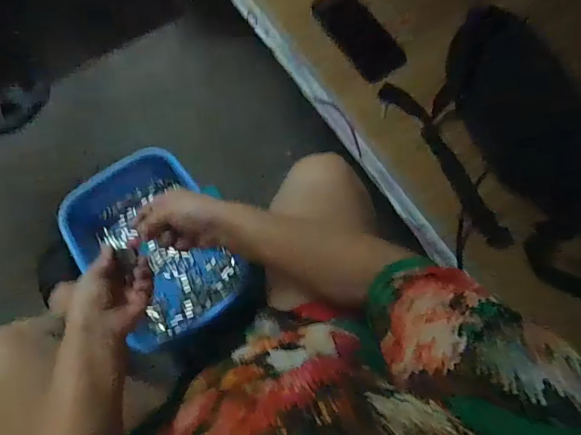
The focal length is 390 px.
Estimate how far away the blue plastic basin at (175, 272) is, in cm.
62.1
